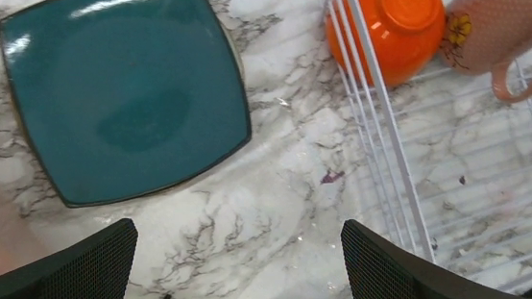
<question>After a horizontal flip of this frame, like a selfie preview, where would the teal plate located at (127, 85) appear: left or right?</question>
<answer>Right</answer>
<question>Should a person facing the camera turn left to look at the teal plate located at (127, 85)?</question>
<answer>No</answer>
<question>If air were blown at the pink mug from the outside inward toward the photo's middle, which way would the pink mug be pushed, right or left?</question>
<answer>Left</answer>
